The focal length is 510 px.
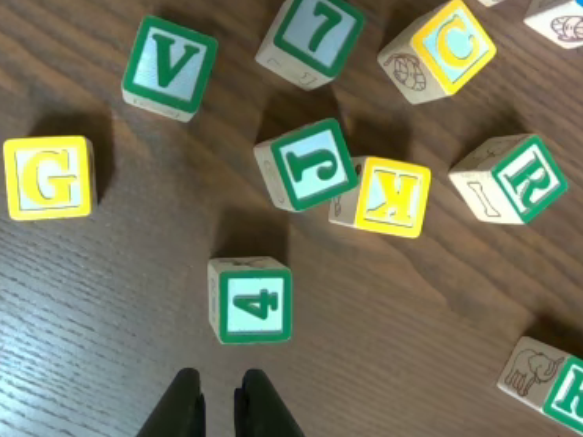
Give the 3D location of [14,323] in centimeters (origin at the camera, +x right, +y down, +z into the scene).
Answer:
(-12.0, 4.6, 20.7)

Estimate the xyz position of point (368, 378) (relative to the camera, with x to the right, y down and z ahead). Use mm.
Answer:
(37, 78, 258)

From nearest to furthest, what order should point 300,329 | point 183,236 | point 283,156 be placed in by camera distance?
1. point 283,156
2. point 183,236
3. point 300,329

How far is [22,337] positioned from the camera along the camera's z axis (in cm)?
20.8

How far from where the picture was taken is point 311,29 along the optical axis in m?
0.20

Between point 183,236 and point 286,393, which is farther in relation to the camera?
point 286,393

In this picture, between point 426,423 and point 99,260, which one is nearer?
point 99,260

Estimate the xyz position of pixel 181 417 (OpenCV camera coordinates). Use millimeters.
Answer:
(-16, 29, 73)

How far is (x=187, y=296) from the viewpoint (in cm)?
22.8

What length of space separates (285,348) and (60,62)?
0.537 ft

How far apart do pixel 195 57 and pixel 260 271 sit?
0.09 meters

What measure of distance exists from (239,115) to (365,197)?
0.217 ft

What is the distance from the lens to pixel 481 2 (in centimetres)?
25.8

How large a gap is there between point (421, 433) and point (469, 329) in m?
0.06

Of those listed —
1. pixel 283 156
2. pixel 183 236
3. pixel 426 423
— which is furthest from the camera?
pixel 426 423

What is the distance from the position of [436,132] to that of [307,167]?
8.2cm

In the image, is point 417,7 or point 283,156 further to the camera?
point 417,7

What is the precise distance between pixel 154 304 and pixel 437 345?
0.14 m

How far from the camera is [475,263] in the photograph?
0.27 m

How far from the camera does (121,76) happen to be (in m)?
0.21

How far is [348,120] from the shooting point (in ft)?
0.80

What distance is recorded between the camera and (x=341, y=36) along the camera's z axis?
0.21 meters

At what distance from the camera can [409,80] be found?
238mm
